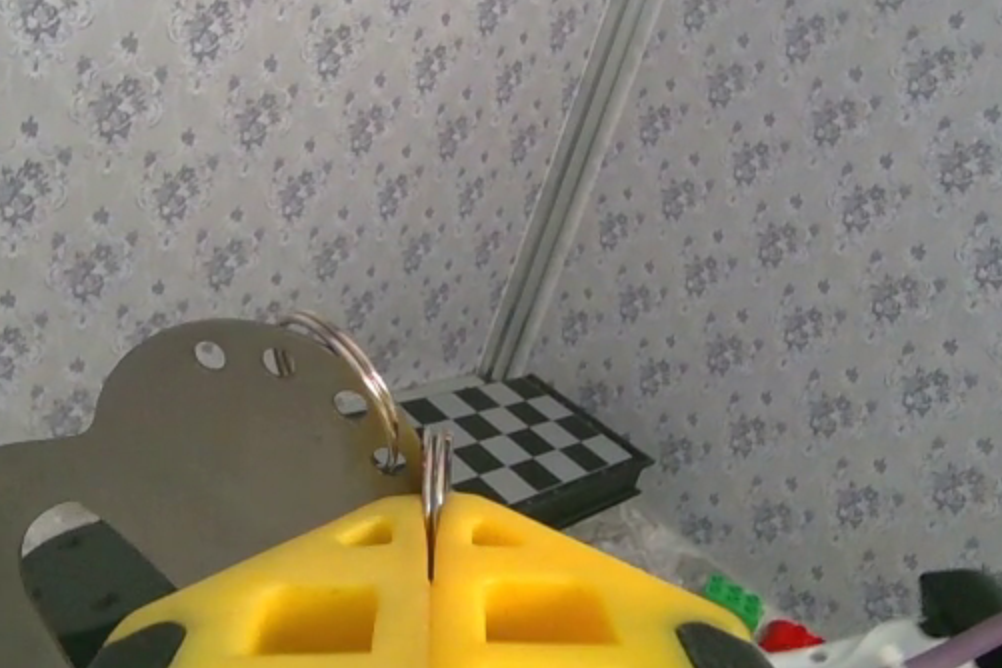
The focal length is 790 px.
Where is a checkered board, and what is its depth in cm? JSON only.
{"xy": [533, 453], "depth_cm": 77.6}
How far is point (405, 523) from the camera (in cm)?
8.1
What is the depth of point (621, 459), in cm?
81.1
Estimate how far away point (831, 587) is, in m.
0.761
